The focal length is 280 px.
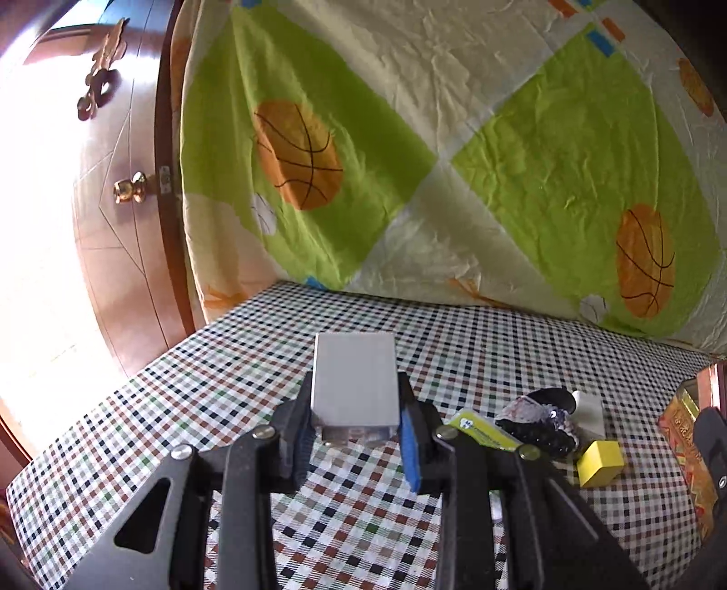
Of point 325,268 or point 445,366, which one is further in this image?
point 325,268

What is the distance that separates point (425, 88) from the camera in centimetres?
24.2

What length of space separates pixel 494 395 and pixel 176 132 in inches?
25.28

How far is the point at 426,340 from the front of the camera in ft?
1.023

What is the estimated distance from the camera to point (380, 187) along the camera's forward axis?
327 mm

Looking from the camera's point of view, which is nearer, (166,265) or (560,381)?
(560,381)

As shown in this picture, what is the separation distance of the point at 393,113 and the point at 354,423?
34.9 cm

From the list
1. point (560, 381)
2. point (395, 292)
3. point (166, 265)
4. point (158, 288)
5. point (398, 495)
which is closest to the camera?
point (398, 495)

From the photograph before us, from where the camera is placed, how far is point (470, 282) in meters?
0.358

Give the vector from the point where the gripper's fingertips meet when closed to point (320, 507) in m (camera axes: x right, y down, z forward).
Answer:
(-0.021, 0.087, 0.010)

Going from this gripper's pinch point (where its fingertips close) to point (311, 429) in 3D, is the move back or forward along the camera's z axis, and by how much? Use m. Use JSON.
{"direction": "back", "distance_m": 0.039}

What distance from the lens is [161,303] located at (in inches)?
20.60

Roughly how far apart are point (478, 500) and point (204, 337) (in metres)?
0.341

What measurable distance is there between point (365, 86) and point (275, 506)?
1.460ft

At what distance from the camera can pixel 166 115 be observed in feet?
1.116

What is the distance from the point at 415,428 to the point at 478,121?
325 mm

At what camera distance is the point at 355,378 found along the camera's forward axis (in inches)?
3.91

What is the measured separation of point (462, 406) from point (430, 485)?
0.569 feet

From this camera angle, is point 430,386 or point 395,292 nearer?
point 430,386

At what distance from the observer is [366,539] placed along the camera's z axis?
12.0cm

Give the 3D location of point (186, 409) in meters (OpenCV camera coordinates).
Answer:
(-0.151, 0.089, 0.204)

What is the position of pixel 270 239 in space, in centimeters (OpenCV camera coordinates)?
(-13.3, -11.1, 41.0)

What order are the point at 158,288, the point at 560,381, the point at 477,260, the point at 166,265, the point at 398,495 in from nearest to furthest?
the point at 398,495 < the point at 560,381 < the point at 477,260 < the point at 166,265 < the point at 158,288

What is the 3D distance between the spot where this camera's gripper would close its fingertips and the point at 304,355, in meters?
0.164

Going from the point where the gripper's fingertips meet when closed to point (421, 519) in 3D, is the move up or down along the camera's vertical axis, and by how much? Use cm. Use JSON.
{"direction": "down", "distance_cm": 9.3}

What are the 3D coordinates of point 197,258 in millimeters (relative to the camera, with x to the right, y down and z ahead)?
(-279, -91, 431)

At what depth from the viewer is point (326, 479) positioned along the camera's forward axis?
0.160 meters
